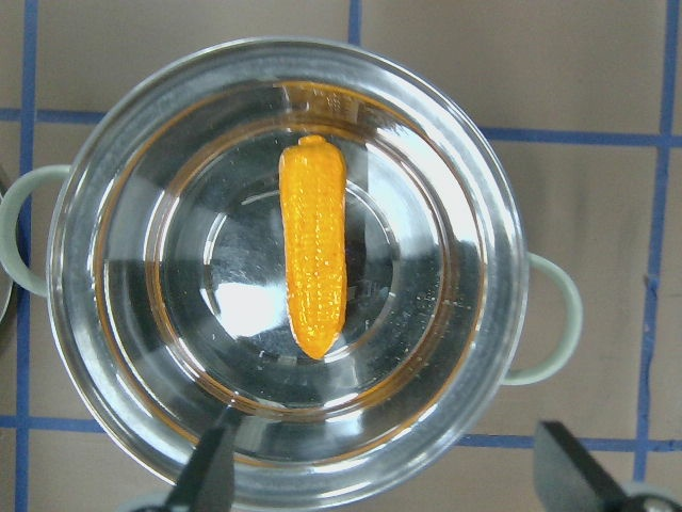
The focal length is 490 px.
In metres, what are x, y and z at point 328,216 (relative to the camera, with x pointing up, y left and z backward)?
(0.022, 0.011, -0.295)

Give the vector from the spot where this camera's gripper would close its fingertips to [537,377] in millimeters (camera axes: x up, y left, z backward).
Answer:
(-6, -90, -102)

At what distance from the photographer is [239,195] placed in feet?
1.085

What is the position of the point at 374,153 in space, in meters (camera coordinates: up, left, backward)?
(0.064, -0.017, -0.316)

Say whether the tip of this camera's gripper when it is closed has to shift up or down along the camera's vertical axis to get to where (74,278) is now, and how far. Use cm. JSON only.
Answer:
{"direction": "up", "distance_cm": 4.7}

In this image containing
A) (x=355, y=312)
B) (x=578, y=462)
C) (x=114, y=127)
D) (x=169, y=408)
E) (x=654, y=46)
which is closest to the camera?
(x=578, y=462)

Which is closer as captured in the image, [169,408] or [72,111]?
[169,408]

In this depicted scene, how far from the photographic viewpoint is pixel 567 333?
10.33 inches

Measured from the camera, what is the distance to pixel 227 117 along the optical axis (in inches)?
11.08

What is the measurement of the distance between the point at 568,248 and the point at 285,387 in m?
0.235

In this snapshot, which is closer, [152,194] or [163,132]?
[163,132]

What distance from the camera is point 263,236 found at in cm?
33.8

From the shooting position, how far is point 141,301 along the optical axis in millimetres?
294

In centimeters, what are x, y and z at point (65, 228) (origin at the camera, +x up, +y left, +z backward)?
(1.2, 14.2, -24.8)

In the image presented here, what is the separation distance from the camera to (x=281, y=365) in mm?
335

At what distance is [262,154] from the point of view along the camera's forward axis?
31.8 cm

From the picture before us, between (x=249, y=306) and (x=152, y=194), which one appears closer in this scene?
(x=152, y=194)

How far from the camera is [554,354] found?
0.262 metres

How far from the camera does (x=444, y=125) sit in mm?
246

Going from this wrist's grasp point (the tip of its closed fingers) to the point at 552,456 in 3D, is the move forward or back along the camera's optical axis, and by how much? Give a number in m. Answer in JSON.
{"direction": "back", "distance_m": 0.028}

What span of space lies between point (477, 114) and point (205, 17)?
21.8cm

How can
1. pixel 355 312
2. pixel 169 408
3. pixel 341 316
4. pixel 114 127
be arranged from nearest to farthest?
pixel 114 127 → pixel 169 408 → pixel 341 316 → pixel 355 312

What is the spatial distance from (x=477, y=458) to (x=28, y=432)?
35.1cm

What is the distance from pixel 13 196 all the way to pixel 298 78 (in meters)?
0.163

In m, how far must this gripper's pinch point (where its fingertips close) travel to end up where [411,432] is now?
0.104

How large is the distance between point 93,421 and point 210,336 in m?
0.138

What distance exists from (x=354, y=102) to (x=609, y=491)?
214mm
